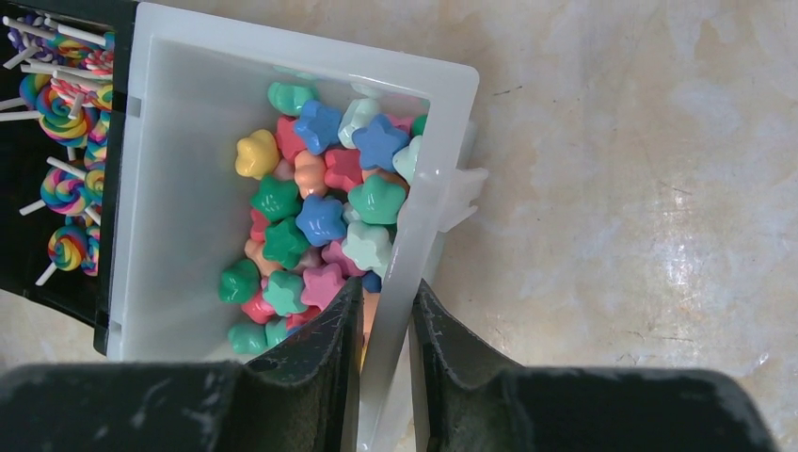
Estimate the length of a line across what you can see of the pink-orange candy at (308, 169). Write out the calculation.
Actual size ≈ 1.9 cm
Edges: (307, 151), (311, 193)
Apparent size = √((311 - 307)² + (193 - 151)²) = 42 px
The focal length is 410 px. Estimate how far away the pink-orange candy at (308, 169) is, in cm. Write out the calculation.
Depth = focal length × actual size / apparent size = 410 × 1.9 / 42 = 18.5 cm
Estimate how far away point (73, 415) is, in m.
0.031
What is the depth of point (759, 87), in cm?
14.5
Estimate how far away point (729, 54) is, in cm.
14.7
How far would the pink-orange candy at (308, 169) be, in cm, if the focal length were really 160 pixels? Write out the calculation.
Depth = focal length × actual size / apparent size = 160 × 1.9 / 42 = 7.2 cm
